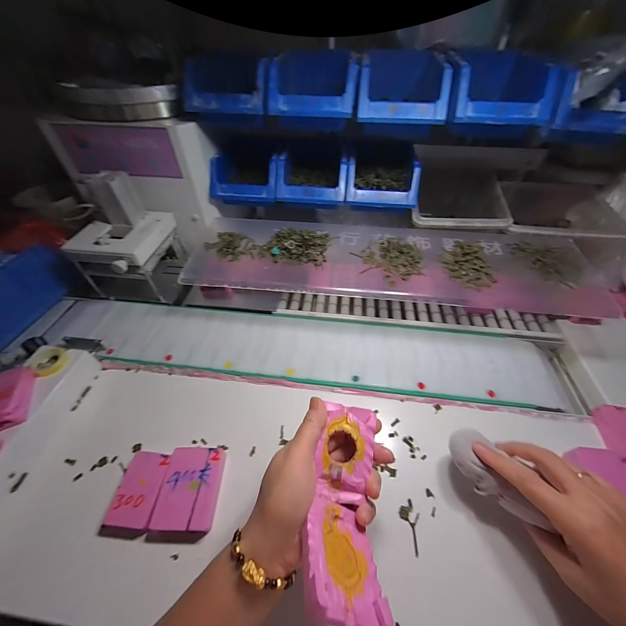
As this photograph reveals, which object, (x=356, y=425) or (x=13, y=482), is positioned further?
(x=13, y=482)

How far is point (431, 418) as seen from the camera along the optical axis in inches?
14.70

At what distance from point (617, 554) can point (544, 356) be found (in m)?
0.313

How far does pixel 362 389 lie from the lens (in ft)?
1.312

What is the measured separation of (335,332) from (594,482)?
323mm

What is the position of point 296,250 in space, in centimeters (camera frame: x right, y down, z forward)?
(-2.5, -9.7, 42.4)

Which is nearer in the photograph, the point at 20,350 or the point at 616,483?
the point at 616,483

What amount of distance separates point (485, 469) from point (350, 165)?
0.471 m

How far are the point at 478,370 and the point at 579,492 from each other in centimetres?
19.7

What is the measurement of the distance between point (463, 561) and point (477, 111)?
545mm

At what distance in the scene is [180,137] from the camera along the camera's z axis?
44.2cm

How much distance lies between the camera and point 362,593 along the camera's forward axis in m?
0.186

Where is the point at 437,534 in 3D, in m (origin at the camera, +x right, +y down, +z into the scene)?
(0.131, 0.233, 0.291)

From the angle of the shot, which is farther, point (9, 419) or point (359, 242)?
point (359, 242)

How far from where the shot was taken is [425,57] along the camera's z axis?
455 millimetres

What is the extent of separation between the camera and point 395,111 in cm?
39.4

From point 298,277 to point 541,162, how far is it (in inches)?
21.40

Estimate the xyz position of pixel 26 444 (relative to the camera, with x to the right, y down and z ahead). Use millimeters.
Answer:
(-340, 156, 327)

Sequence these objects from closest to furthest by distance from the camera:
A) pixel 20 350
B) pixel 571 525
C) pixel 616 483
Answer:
pixel 571 525 < pixel 616 483 < pixel 20 350

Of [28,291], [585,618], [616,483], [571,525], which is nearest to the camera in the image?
[571,525]

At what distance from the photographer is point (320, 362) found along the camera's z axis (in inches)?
16.50

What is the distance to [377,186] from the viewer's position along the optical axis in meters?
0.503

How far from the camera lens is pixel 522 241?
0.458 m
